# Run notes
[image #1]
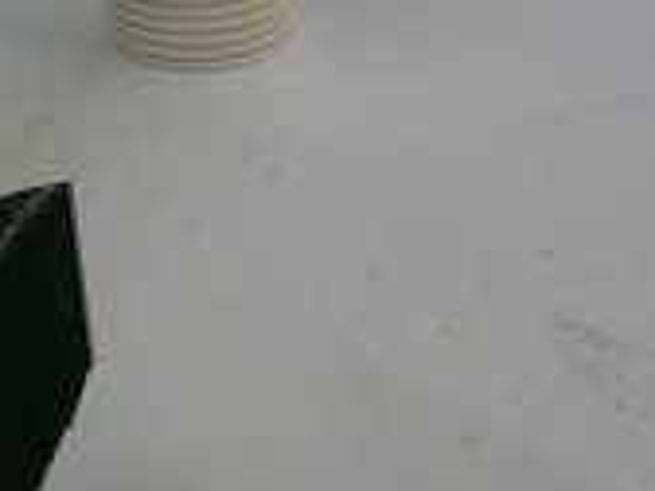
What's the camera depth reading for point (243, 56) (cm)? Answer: 31.4
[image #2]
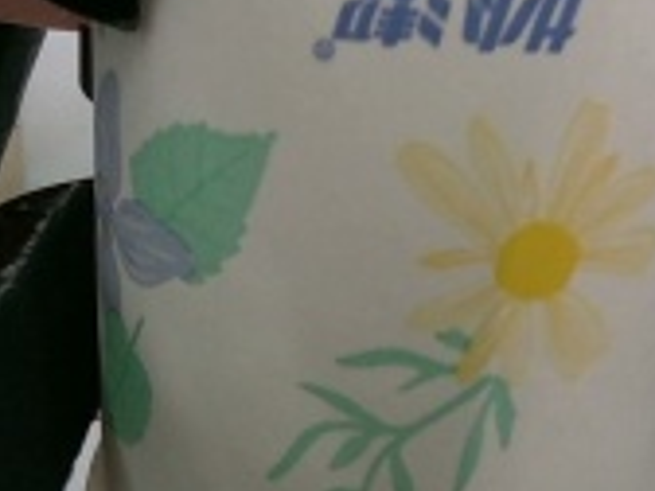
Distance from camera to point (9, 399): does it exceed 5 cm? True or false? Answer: true
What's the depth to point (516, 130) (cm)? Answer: 6.6
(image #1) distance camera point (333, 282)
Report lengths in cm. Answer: 22.3
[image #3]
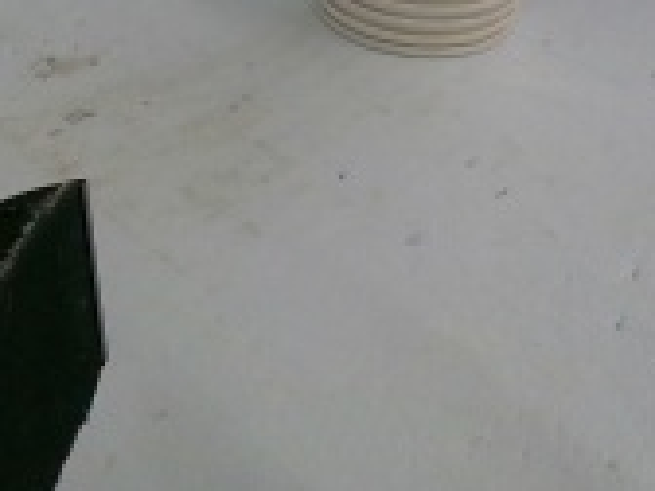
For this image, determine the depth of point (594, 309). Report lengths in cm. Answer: 20.3
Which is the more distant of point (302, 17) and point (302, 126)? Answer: point (302, 17)
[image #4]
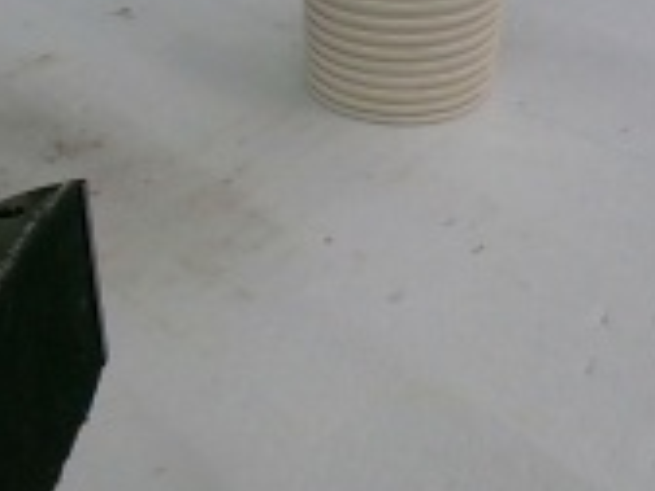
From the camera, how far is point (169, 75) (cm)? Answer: 33.9
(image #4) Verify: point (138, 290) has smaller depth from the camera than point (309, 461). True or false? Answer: false
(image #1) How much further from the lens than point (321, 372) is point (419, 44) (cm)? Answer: 12.9
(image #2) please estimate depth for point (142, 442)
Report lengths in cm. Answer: 8.4
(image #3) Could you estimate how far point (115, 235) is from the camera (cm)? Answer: 21.7
